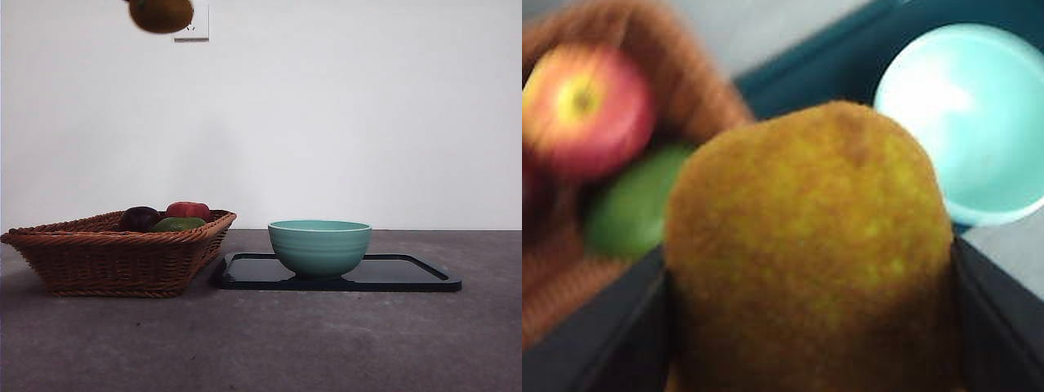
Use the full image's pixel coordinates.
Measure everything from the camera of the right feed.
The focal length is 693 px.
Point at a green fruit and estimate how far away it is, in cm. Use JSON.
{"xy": [629, 206], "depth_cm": 36.0}
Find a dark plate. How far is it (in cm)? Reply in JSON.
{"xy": [819, 69], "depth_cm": 46.9}
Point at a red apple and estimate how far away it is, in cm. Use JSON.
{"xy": [585, 110], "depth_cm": 35.7}
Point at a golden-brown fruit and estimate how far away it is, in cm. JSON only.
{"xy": [813, 279], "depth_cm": 9.9}
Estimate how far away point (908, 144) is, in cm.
11.7
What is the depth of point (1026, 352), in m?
0.085
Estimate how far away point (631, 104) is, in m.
0.366
